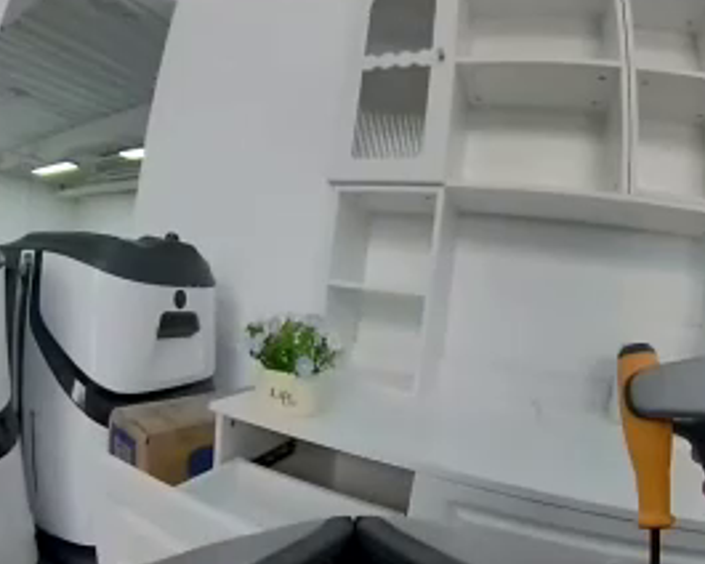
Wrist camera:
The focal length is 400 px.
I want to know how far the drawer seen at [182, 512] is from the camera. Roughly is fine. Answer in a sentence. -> It's 38 centimetres away.
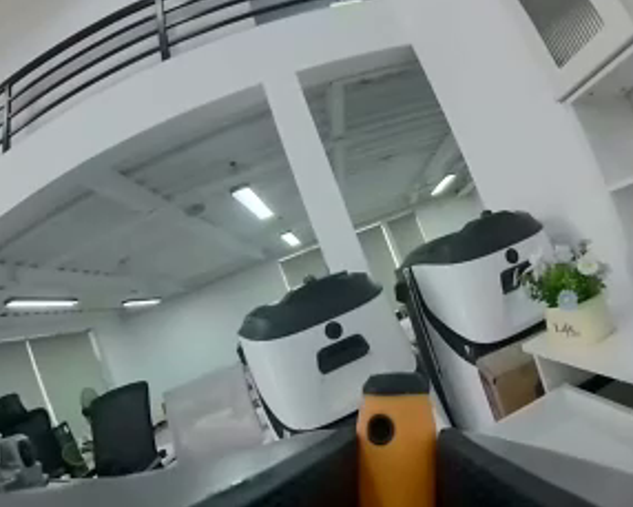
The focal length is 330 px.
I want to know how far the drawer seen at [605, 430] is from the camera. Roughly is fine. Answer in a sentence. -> It's 43 centimetres away.
